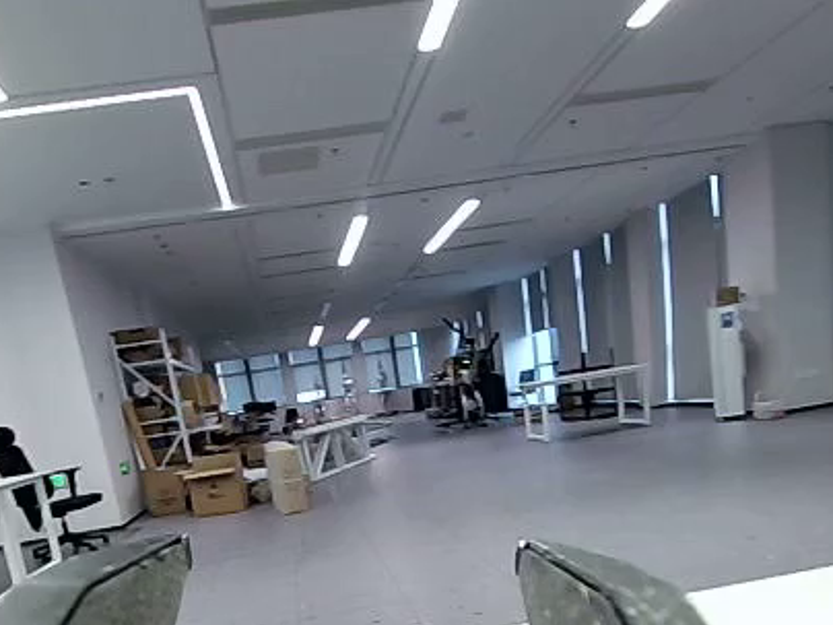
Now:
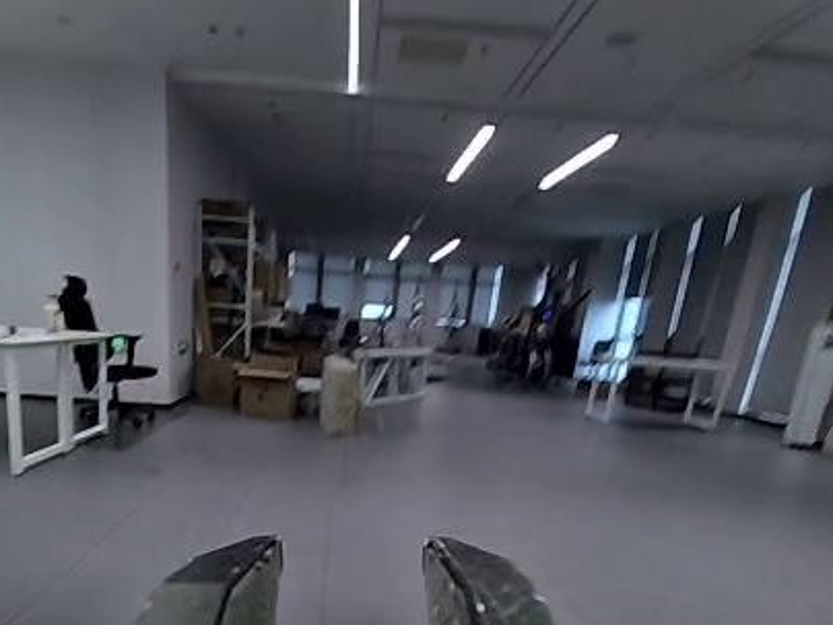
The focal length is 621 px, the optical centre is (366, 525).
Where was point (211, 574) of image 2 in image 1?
on the gripper
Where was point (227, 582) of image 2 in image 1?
on the gripper
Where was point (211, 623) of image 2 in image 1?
on the gripper
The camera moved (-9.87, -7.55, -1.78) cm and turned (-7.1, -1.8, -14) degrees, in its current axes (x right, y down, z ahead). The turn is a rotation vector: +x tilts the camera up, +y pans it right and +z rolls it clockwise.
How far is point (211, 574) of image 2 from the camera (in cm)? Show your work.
Same point in image 1: it moves with the camera, so can't triangulate
Estimated depth ≈ 7.9 cm
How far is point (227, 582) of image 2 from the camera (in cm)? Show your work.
Same point in image 1: it moves with the camera, so can't triangulate
Estimated depth ≈ 7.7 cm
